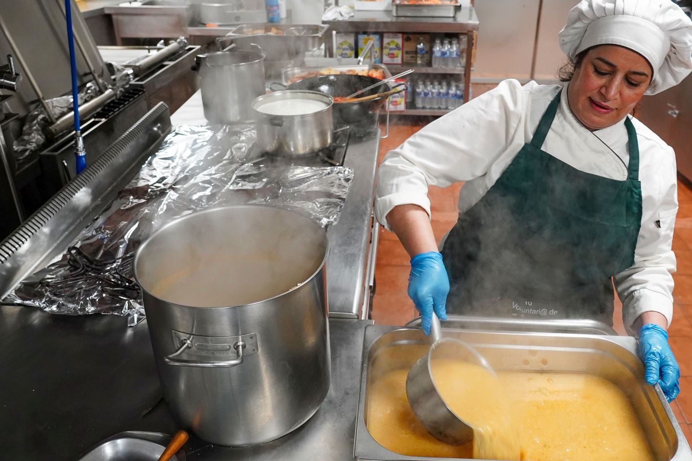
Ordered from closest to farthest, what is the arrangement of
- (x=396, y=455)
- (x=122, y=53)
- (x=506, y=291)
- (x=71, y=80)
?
(x=396, y=455) < (x=506, y=291) < (x=71, y=80) < (x=122, y=53)

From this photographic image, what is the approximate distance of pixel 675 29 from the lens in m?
1.31

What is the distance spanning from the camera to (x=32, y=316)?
132cm

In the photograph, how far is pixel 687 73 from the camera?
4.51ft

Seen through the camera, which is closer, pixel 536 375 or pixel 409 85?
pixel 536 375

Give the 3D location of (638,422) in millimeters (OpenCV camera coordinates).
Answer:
(583, 382, 1099)

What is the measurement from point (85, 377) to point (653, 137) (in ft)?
4.96

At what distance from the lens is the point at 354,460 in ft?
3.20

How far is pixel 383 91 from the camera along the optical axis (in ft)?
7.90

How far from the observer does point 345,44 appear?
4881 mm

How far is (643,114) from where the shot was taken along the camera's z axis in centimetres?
456

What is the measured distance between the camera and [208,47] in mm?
4666

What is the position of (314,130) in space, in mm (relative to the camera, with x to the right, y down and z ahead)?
(-110, -349, 1949)

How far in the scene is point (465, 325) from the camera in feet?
3.92

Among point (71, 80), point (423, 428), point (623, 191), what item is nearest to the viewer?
point (423, 428)

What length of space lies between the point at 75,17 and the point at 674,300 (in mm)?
3247

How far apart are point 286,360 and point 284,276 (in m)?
0.27

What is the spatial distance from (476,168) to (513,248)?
285mm

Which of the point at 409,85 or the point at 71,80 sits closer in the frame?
the point at 71,80

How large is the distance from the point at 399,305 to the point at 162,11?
348 centimetres

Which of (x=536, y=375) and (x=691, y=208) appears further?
(x=691, y=208)

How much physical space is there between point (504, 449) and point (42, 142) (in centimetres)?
195

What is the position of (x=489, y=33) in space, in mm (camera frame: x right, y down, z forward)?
(1609, -2206, 6119)
